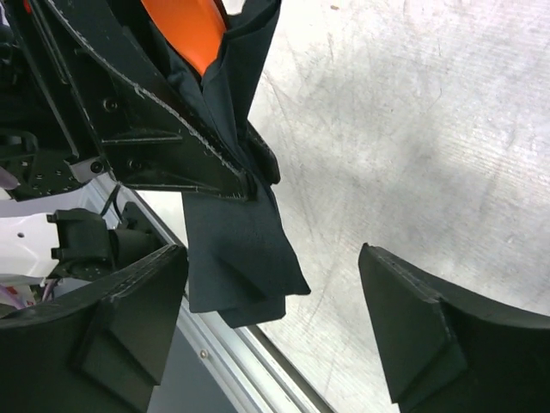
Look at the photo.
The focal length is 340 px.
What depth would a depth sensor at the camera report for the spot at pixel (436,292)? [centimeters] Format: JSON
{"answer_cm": 8.7}
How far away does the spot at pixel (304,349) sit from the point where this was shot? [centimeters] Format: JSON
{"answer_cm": 34.5}
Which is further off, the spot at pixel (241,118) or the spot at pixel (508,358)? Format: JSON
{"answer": "spot at pixel (241,118)"}
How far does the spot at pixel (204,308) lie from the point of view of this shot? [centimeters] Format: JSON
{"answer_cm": 18.3}
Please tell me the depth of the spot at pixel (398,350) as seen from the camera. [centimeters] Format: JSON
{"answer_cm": 10.5}
